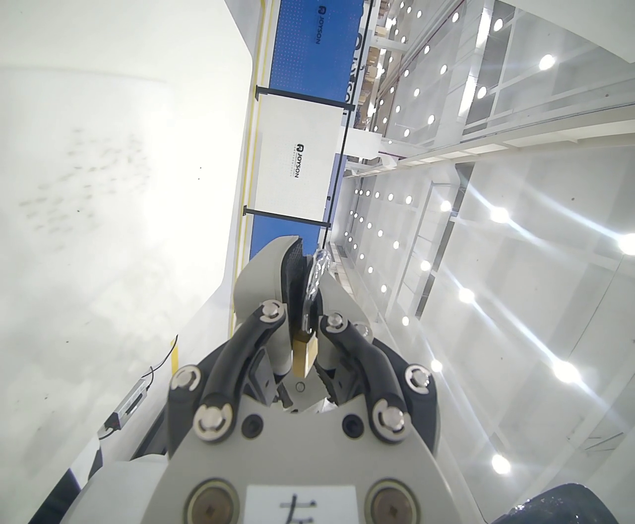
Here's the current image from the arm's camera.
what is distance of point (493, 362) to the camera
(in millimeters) Its depth is about 3859 millimeters.
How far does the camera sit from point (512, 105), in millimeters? Somewhere near 3502 millimeters.
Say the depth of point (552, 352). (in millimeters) 3131 millimeters, roughly.
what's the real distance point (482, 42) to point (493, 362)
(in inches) 224.3 inches
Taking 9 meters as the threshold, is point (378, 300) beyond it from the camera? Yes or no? No
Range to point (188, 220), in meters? The depth is 0.417 meters.
